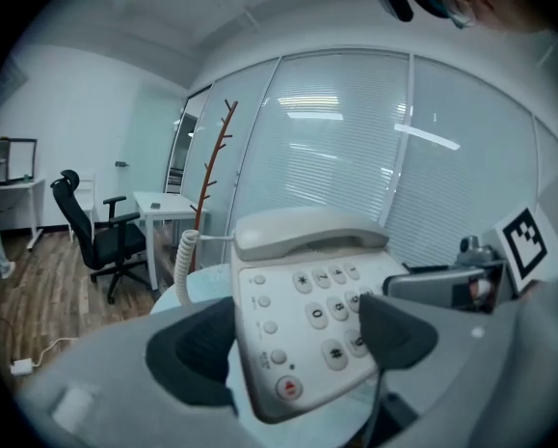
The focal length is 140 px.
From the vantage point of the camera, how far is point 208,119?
150.5cm

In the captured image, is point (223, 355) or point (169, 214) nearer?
point (223, 355)

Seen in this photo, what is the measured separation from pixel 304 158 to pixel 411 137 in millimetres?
693

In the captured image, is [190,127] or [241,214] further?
[190,127]

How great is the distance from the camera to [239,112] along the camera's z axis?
4.007 feet

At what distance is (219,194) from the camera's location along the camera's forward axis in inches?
53.23

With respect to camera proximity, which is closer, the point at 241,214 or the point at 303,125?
the point at 303,125

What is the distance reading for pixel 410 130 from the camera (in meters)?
0.57

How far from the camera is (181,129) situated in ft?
7.24

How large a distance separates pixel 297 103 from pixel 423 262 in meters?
1.37

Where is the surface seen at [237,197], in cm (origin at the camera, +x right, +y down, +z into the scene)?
(-35.6, -22.8, 122.2)

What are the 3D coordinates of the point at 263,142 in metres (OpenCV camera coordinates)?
(-0.130, -0.650, 1.077)

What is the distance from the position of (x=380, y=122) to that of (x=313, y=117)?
0.44 m

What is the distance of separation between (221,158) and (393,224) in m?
1.53

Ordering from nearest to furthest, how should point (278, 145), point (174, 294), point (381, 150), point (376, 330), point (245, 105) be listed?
point (376, 330) < point (174, 294) < point (381, 150) < point (278, 145) < point (245, 105)

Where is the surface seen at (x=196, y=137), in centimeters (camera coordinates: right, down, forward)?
(-110.0, -112.9, 163.5)

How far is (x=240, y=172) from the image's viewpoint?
47.24 inches

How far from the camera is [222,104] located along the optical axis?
4.529 feet

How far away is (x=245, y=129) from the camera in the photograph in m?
1.17

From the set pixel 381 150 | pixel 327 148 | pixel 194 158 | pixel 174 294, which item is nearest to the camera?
pixel 174 294

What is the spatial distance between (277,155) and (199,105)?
257.5cm

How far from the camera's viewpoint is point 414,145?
0.57 m

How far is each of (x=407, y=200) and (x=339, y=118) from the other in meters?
0.66
